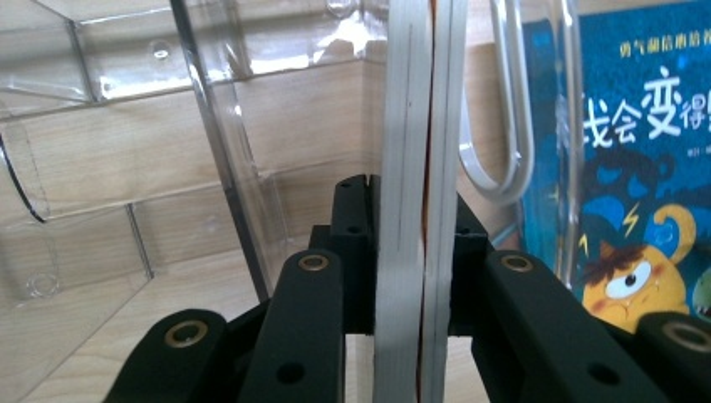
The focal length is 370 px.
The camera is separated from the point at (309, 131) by 217 millimeters.
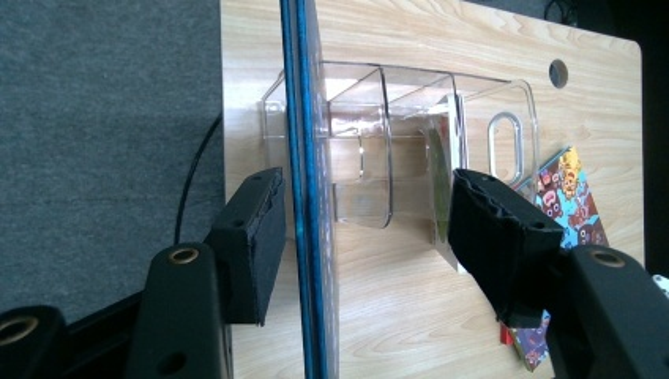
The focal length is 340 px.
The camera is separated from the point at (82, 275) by 843 millimeters.
